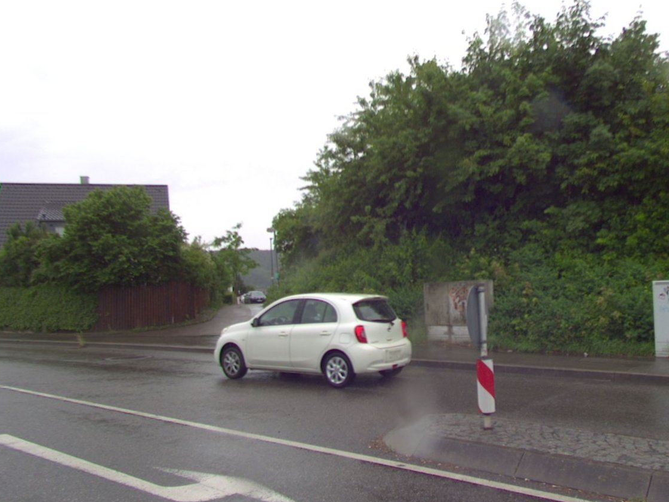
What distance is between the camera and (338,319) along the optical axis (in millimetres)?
9660

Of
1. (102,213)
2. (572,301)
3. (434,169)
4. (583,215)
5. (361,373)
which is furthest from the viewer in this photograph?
(102,213)

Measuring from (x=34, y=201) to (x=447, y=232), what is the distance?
32086 mm

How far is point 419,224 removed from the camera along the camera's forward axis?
19.4m

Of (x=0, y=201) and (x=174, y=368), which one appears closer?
(x=174, y=368)

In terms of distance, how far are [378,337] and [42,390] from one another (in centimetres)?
585

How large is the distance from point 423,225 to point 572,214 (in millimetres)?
5466

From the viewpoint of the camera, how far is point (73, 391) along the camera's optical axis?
10.4m

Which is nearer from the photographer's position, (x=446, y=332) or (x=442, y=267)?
(x=446, y=332)

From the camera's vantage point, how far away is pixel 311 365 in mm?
9768

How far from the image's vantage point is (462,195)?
18679mm

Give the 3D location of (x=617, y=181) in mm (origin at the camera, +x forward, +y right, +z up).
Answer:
(14716, 7240, 1754)

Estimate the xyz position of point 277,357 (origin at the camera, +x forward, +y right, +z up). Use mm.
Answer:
(10314, -968, -1782)

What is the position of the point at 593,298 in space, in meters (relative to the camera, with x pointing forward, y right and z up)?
(13.16, 5.97, -1.05)

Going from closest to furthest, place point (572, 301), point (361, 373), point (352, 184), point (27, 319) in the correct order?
1. point (361, 373)
2. point (572, 301)
3. point (352, 184)
4. point (27, 319)

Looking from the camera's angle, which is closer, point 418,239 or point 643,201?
point 643,201

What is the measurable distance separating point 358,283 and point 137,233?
9.39 meters

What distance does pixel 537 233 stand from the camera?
15.8 meters

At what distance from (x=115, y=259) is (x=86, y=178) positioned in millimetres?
22086

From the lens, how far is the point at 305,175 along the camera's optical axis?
86.3ft

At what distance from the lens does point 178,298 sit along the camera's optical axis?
80.8 ft

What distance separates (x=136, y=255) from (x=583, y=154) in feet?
53.3

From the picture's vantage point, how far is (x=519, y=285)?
564 inches
